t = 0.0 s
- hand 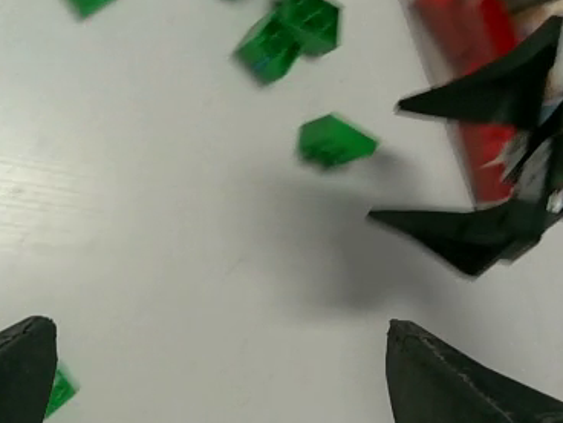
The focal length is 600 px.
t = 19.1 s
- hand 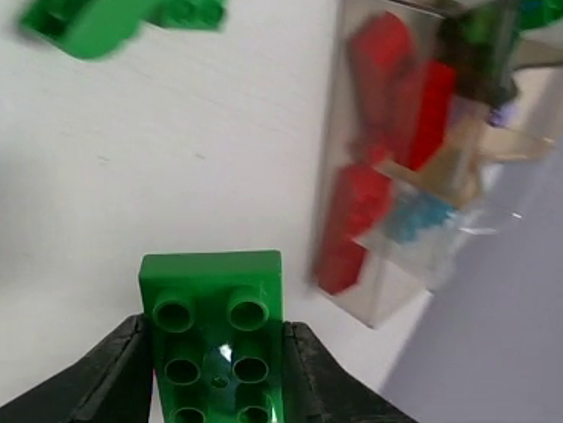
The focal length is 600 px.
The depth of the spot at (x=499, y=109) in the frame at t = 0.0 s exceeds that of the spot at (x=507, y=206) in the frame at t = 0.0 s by 0.079 m.
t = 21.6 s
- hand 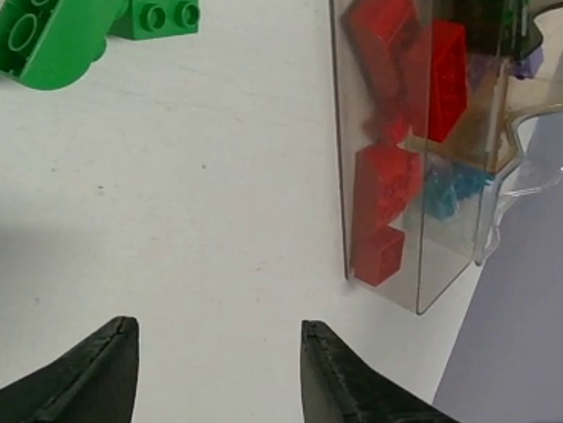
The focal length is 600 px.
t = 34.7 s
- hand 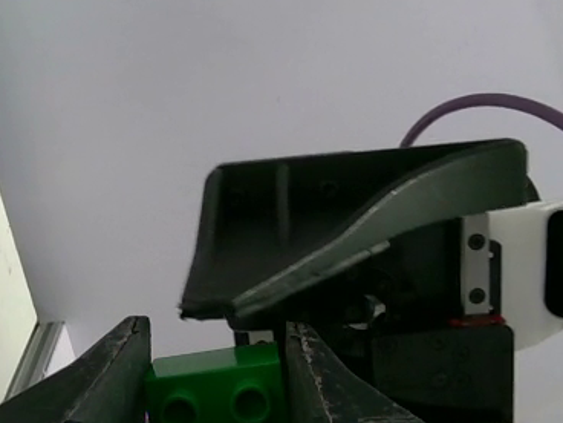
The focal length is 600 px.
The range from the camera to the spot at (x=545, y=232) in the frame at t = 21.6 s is 0.694 m.
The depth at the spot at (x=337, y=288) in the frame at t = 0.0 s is 0.434 m.
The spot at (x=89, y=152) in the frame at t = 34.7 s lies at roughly 0.640 m from the camera.
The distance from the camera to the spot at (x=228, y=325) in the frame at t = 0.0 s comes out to 0.371 m.
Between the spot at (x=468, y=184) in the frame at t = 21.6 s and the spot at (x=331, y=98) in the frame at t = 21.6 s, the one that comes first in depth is the spot at (x=331, y=98) in the frame at t = 21.6 s.
